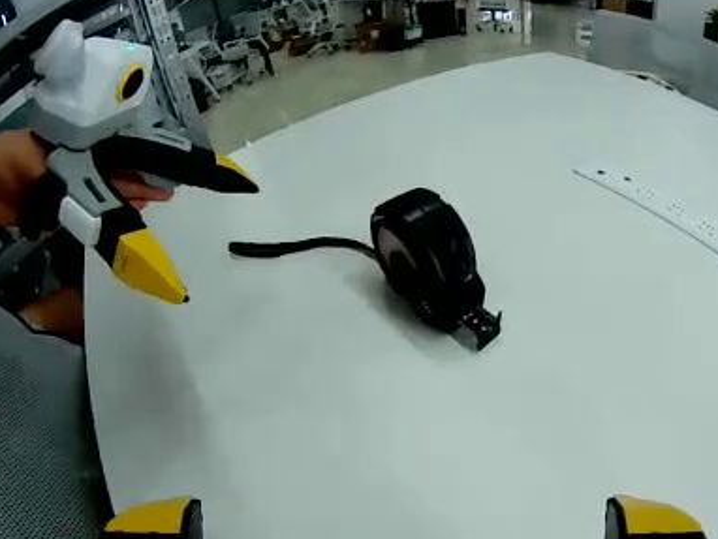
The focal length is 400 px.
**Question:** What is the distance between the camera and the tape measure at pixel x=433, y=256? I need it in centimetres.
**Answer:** About 25.2 centimetres from the camera.

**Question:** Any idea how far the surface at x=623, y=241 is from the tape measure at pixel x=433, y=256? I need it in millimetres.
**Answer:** 218 millimetres or so.

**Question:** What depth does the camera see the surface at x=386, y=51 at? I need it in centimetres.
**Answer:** Its depth is about 420.9 centimetres.

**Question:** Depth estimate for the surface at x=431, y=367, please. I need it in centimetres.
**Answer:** About 26.6 centimetres.

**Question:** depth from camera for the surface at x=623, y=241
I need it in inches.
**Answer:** Roughly 12.7 inches from the viewpoint.

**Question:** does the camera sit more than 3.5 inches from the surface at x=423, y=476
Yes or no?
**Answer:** Yes

